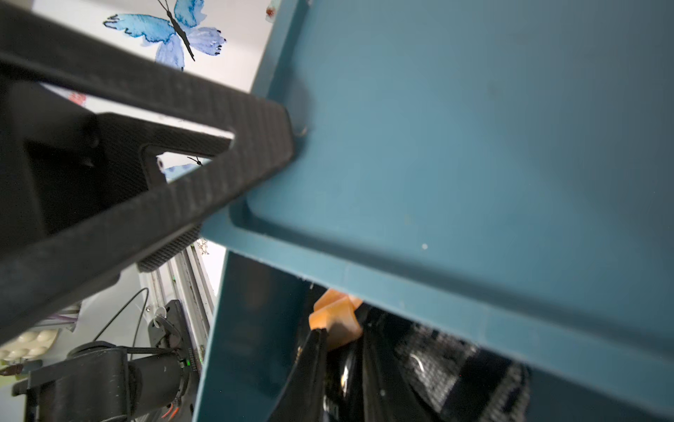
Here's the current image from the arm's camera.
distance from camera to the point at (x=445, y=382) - 80 mm.
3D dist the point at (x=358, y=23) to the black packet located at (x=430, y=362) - 106 mm.
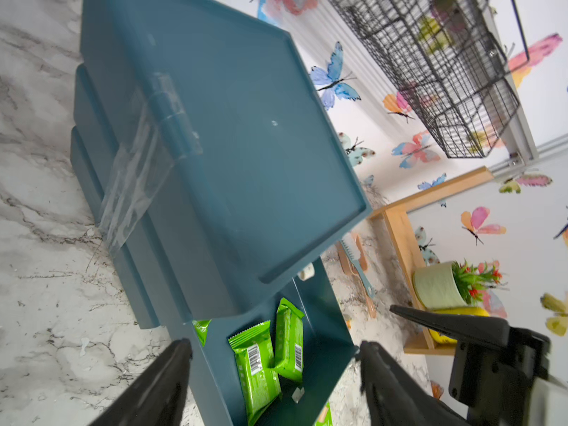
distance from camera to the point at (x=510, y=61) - 490 mm.
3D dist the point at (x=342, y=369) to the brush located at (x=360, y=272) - 309 mm.
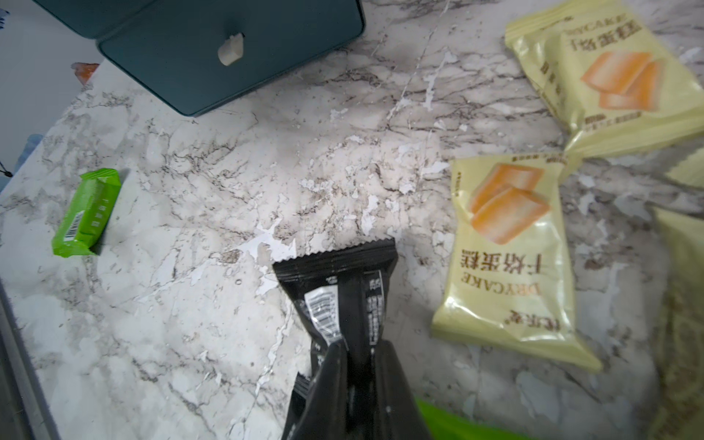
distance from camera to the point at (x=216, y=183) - 200 mm.
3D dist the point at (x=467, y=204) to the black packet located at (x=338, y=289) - 67 mm.
